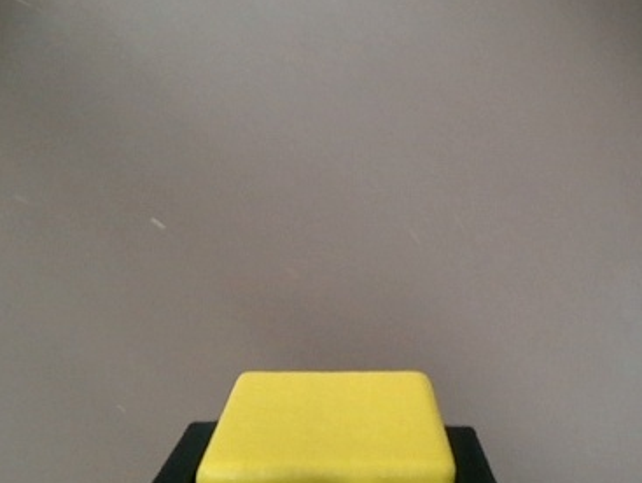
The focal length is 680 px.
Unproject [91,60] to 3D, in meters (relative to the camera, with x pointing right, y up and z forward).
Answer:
(-0.164, 0.131, 0.497)

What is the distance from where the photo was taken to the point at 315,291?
511 mm

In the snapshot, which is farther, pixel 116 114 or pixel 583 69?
pixel 116 114

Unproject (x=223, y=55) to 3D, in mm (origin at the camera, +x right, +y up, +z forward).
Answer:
(-70, 134, 489)

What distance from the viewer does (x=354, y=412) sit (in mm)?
150

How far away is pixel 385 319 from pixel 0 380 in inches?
11.67

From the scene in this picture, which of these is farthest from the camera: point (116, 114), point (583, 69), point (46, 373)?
point (46, 373)

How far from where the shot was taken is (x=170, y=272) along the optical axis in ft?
1.695

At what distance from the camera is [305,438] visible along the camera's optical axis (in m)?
0.138

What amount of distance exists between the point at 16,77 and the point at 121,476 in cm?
31.0

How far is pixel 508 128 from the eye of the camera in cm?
48.1

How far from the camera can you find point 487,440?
0.519 meters

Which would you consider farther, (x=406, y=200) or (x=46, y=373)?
(x=46, y=373)

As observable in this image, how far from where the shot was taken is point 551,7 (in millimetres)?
466

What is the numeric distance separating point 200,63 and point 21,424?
0.307m

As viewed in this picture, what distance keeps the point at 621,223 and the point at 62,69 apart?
42.5 cm

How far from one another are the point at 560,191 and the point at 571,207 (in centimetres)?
1.4

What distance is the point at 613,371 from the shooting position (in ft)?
1.651

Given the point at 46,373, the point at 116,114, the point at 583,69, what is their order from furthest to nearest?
the point at 46,373 > the point at 116,114 > the point at 583,69

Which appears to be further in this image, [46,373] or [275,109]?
[46,373]

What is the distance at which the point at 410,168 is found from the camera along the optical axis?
0.491 metres

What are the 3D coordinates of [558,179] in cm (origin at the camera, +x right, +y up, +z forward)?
(17.5, 4.6, 48.4)

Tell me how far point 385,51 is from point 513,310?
21.4 cm
